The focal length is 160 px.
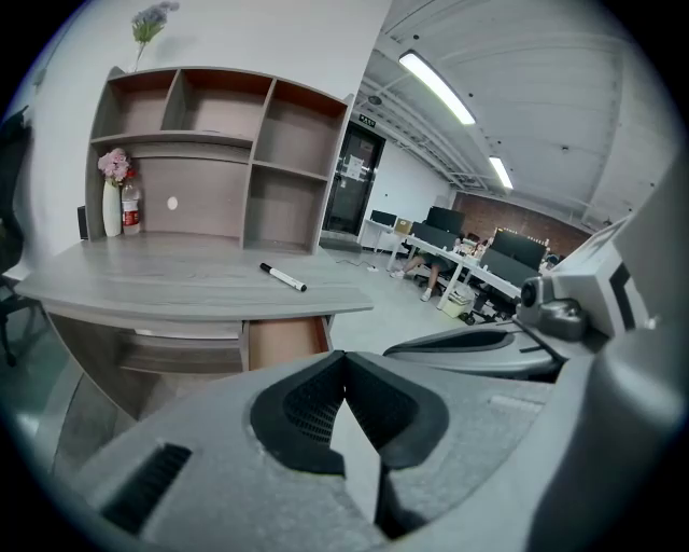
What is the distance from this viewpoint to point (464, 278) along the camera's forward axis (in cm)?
220.0

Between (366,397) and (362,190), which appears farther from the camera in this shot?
(362,190)

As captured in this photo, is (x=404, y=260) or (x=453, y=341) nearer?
(x=453, y=341)

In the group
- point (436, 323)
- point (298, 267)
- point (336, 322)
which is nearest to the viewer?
point (298, 267)

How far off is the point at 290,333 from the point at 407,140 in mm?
4274

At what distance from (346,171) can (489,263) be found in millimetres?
3080

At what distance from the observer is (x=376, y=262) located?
318.8 cm

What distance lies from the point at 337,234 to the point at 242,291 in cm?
330.7

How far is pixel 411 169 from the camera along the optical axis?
11.717 ft

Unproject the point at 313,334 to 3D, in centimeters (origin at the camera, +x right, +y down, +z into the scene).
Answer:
(-8.1, 16.2, 41.2)

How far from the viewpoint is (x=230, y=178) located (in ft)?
1.502

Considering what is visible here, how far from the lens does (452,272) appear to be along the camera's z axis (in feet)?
8.398

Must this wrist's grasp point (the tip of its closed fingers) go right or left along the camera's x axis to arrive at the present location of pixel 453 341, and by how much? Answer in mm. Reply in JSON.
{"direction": "right", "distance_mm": 79}

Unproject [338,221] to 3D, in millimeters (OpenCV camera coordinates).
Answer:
(-130, -1162, 3518)

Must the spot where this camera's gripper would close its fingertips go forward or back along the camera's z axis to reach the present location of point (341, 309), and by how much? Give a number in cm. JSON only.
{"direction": "forward", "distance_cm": 22.9}

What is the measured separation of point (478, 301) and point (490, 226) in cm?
291.7

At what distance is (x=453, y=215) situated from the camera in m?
1.962

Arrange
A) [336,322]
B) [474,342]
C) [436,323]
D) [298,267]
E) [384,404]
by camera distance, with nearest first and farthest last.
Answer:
[384,404] → [474,342] → [298,267] → [336,322] → [436,323]

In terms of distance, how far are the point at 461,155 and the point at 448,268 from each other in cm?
269.9

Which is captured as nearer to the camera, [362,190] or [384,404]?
[384,404]

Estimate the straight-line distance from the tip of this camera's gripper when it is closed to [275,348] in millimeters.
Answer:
319

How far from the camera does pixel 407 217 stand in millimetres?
4081

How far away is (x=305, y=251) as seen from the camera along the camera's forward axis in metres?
0.606

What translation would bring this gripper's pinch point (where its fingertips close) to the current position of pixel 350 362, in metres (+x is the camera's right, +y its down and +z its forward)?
(-0.004, 0.004, -0.013)

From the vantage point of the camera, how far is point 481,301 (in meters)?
2.177

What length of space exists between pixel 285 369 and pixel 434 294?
9.288ft

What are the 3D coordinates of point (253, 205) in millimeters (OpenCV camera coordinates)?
(-339, -255, 535)
